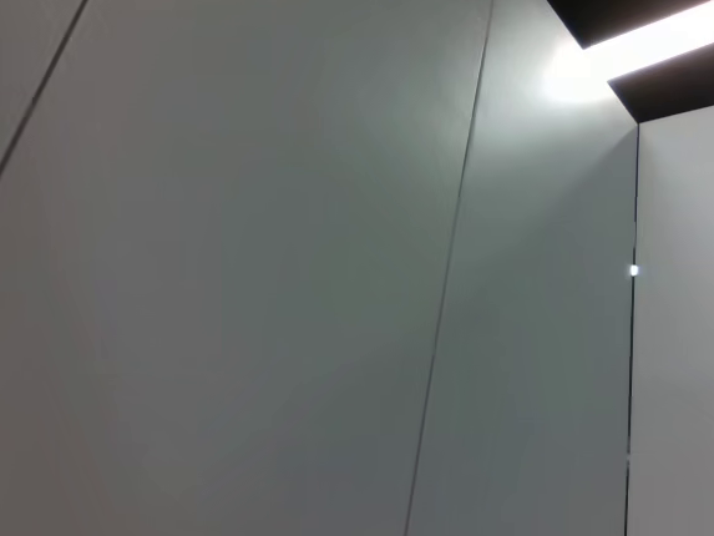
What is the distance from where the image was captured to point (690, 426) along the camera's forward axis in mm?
990

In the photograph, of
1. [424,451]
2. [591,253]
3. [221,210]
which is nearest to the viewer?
[221,210]

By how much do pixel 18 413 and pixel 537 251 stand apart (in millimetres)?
637

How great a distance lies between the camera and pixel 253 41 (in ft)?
1.871

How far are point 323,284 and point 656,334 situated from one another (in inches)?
25.82

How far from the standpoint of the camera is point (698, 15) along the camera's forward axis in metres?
2.887

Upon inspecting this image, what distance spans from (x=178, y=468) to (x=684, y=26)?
3.012m

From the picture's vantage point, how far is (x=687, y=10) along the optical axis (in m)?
2.889

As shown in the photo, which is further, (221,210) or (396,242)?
(396,242)

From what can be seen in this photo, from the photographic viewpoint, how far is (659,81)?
11.533ft

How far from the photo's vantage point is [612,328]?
104.3 cm

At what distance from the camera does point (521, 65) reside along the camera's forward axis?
0.919 meters

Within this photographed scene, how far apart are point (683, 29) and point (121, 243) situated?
3006 millimetres

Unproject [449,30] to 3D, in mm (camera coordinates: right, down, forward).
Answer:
(96, -248, 796)

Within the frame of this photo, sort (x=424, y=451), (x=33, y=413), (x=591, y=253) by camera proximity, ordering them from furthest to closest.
1. (x=591, y=253)
2. (x=424, y=451)
3. (x=33, y=413)

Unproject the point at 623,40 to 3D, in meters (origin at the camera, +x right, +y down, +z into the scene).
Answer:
(1.079, -0.923, 3.115)

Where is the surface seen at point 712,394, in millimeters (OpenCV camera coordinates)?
(453, 162, 989)

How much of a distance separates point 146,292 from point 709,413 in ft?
2.576

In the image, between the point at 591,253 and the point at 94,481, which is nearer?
the point at 94,481

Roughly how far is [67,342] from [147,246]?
80 millimetres

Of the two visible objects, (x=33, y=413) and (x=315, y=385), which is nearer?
(x=33, y=413)

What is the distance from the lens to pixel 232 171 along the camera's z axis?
542 mm

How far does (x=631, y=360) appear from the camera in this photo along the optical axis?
107.8 centimetres
